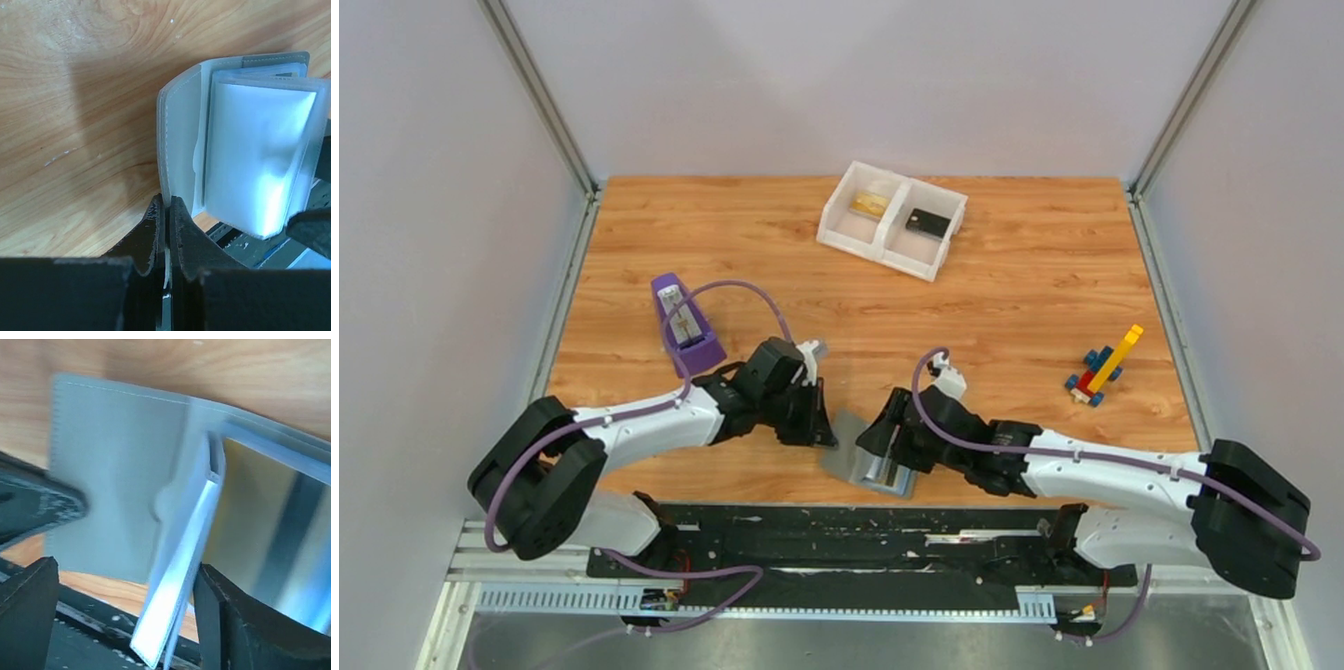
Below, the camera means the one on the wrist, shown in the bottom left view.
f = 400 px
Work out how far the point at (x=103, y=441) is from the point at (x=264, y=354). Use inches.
3 in or so.
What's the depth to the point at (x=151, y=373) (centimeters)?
Maybe 19 cm.
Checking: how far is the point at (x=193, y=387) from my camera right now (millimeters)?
Roughly 183 mm from the viewpoint.
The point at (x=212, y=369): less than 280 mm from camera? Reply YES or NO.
YES.
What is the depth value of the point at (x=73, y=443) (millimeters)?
It's 181 mm away.
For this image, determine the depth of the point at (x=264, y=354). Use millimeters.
It's roughly 160 mm from the lens.
